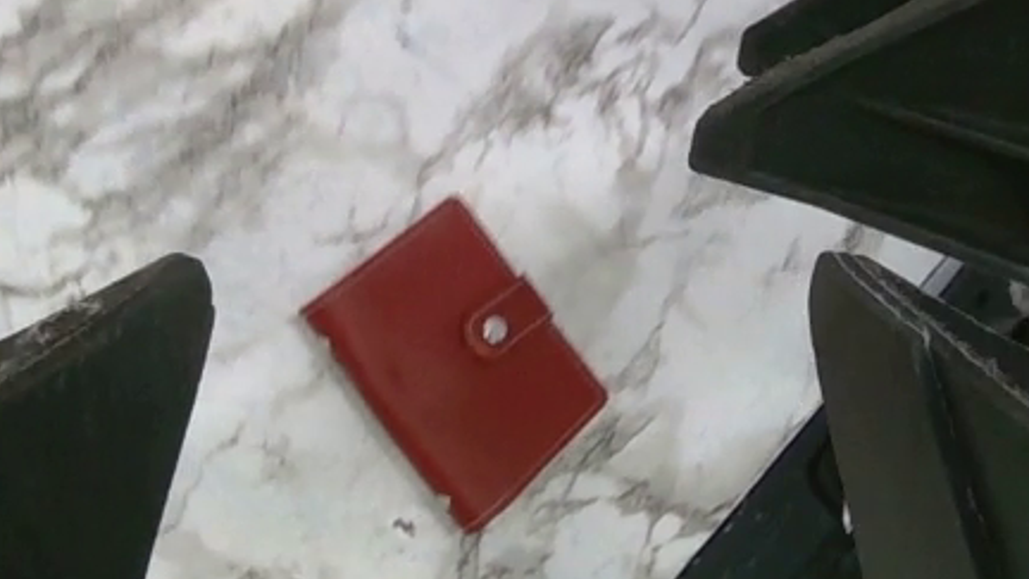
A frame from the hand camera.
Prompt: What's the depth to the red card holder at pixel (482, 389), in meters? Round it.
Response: 0.39 meters

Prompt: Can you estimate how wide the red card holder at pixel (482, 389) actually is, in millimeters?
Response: 103 millimeters

